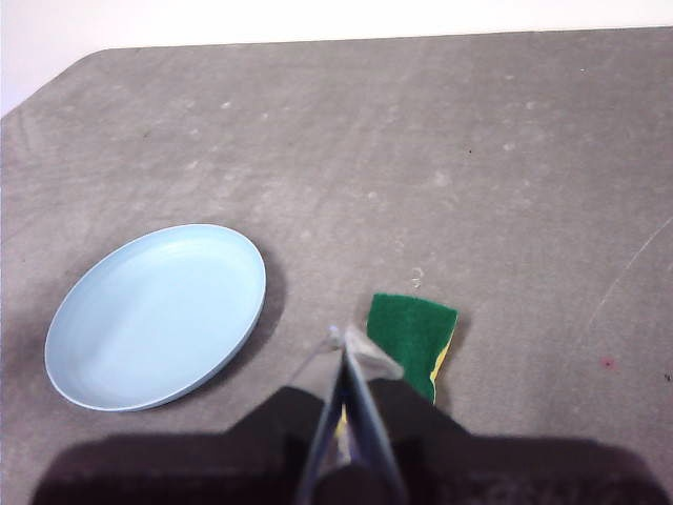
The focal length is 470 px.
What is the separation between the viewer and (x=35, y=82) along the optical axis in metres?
0.892

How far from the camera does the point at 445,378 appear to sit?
14.12 inches

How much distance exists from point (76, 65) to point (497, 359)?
96.0cm

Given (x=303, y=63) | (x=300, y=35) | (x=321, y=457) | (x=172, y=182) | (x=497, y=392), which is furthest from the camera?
(x=300, y=35)

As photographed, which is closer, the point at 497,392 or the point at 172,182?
the point at 497,392

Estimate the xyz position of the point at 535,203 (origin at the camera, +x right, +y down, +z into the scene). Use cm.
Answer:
(18.5, -4.6, 46.2)

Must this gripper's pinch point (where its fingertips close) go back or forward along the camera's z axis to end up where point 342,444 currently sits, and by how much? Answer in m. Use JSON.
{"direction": "forward", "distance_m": 0.134}

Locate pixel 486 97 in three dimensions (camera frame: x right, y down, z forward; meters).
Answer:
(0.178, -0.194, 0.600)

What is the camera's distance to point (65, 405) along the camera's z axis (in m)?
0.401

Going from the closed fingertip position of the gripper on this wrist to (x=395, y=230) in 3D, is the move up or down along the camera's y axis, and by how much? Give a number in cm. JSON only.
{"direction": "up", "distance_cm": 4.6}

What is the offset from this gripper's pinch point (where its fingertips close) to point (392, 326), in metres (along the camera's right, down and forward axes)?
(0.036, 0.031, 0.224)

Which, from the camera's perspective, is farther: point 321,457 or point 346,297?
point 346,297

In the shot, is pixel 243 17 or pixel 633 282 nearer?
pixel 633 282

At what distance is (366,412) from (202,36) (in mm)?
927

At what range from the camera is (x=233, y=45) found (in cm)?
85.7

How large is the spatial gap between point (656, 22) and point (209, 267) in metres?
0.667

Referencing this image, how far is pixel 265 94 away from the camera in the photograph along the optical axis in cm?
71.1

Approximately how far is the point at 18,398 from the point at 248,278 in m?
0.223

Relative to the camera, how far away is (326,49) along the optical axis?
2.556 ft

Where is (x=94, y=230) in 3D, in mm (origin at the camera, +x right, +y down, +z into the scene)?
(-294, -24, 558)

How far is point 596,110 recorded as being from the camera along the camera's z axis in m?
0.541

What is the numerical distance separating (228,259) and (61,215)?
0.882ft

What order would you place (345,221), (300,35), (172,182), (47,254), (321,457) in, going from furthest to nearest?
(300,35)
(172,182)
(47,254)
(345,221)
(321,457)

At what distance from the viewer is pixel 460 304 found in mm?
400

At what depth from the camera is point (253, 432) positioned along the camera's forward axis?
77 millimetres

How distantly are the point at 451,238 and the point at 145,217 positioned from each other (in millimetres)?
353

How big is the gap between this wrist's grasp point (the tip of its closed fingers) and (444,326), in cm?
23.7
